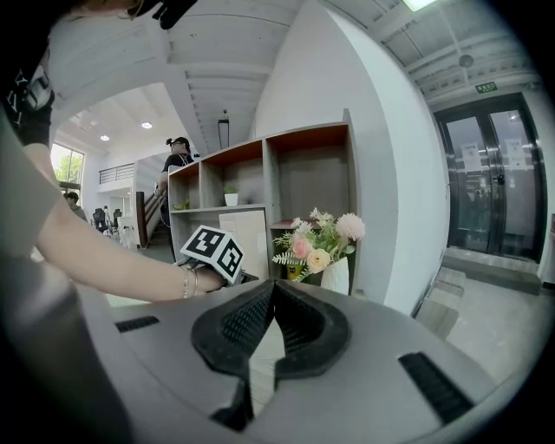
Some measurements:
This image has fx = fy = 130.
Question: How far back from the lens is the point at (391, 191) (cm)?
Answer: 30.7 centimetres.

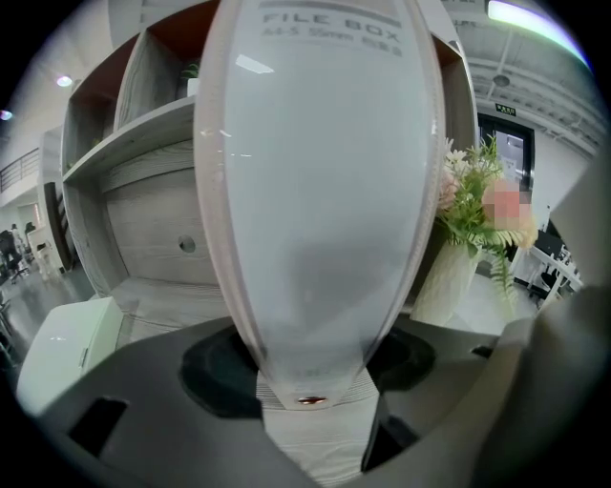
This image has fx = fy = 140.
Question: How far back from the lens is the point at (187, 159) (cm)?
Answer: 20.2 centimetres.

